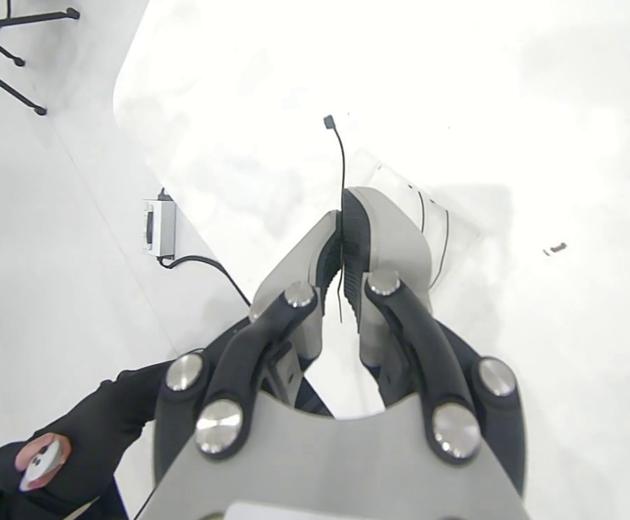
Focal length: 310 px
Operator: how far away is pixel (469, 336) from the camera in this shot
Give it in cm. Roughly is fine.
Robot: 21
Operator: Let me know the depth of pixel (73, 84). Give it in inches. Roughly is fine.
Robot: 71
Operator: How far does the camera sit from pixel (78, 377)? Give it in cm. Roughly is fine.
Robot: 196
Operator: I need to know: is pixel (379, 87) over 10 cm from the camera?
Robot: yep
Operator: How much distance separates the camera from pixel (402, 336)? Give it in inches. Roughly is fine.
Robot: 3
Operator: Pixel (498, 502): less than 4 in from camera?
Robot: yep
